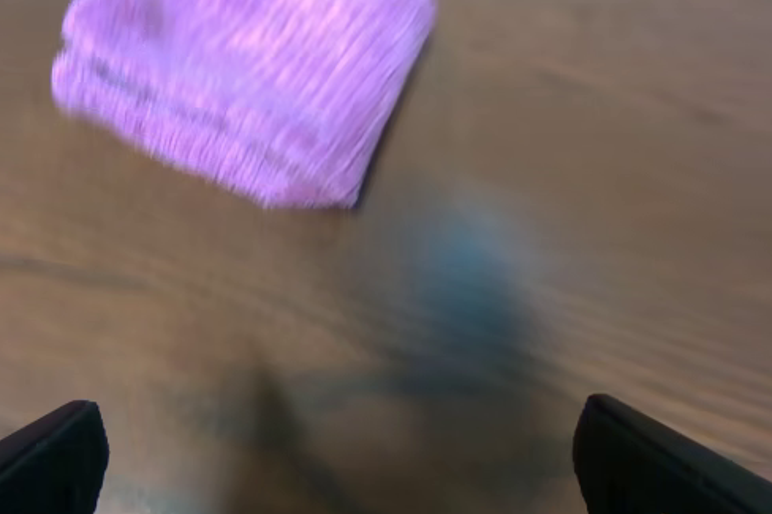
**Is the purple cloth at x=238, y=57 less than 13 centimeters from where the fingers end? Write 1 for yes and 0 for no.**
0

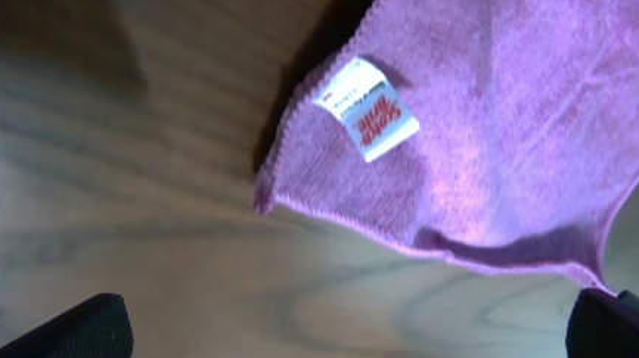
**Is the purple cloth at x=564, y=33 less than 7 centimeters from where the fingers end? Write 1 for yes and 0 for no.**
0

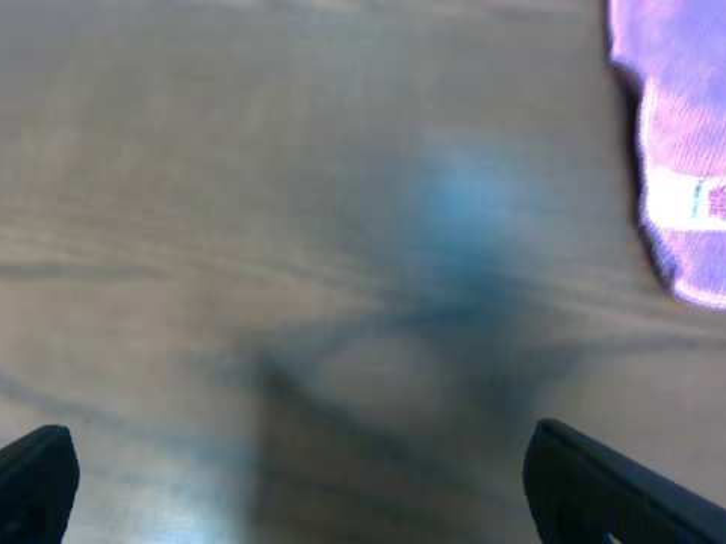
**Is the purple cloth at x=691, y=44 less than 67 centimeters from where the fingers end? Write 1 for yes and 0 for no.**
1

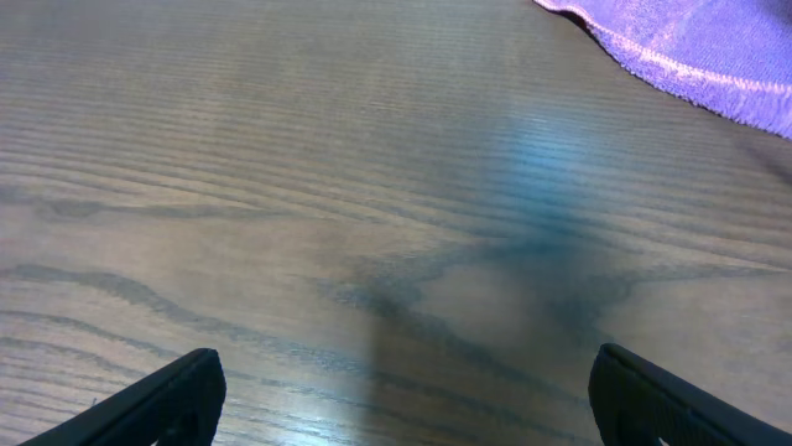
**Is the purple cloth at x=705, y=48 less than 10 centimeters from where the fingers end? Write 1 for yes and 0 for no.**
0

